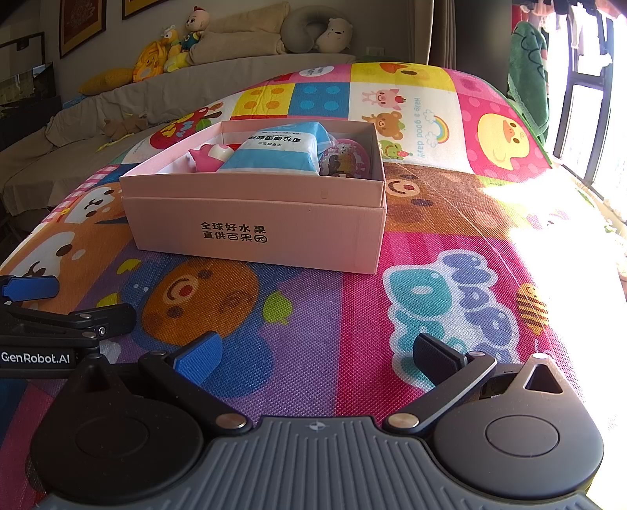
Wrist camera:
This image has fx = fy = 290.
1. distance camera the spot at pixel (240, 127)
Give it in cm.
31.8 cm
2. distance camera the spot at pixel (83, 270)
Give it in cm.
20.3 cm
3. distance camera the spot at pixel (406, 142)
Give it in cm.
42.2 cm
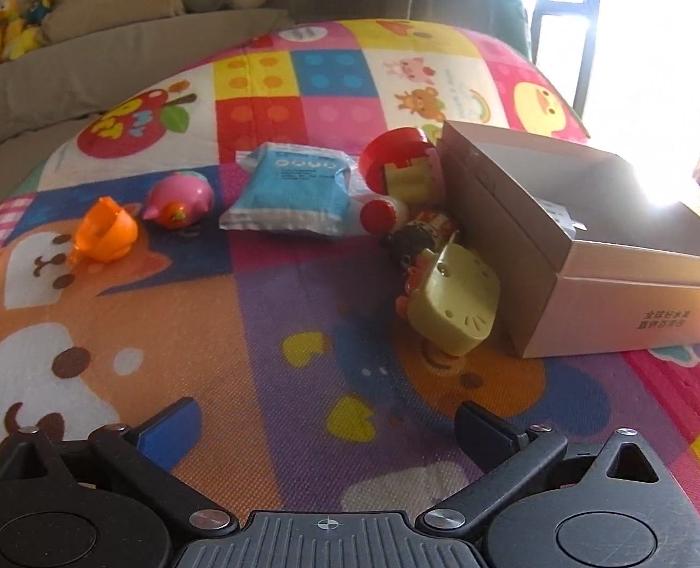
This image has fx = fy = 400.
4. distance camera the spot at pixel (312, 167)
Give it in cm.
25.2 cm
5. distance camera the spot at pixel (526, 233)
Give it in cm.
18.4 cm
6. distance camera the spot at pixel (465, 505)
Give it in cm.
6.4 cm
